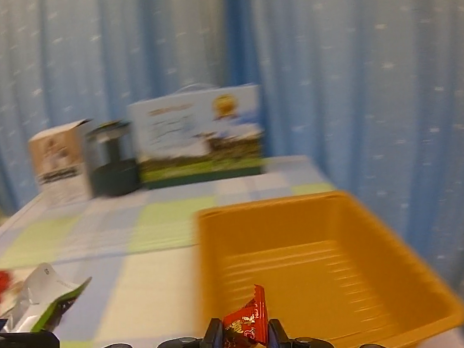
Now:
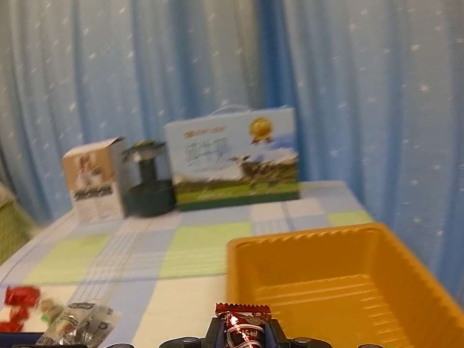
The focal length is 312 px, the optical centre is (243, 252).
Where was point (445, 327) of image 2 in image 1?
[412, 285]
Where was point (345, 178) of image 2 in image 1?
[309, 153]
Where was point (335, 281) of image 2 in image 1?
[301, 248]
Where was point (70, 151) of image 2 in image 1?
[37, 135]
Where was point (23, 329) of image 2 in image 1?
out of view
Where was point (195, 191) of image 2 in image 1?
[160, 169]
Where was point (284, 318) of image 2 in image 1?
[253, 283]
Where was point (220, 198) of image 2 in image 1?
[185, 175]
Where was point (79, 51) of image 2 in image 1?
[45, 36]
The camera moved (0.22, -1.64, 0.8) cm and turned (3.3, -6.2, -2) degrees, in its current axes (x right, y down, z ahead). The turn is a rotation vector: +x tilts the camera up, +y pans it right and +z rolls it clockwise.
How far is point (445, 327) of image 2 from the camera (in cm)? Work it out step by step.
Same point in image 1: (412, 285)
Lens distortion: too large to triangulate
Depth: about 23.7 cm
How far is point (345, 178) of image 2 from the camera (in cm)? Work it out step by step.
Same point in image 1: (309, 153)
Lens distortion: too large to triangulate
Depth: about 81.3 cm
